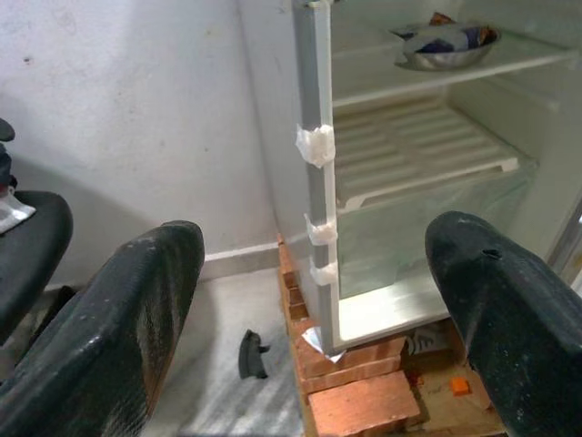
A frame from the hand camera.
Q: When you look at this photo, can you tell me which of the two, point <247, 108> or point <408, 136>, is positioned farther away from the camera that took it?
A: point <247, 108>
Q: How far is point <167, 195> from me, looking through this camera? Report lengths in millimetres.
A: 916
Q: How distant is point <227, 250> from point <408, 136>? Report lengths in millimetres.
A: 605
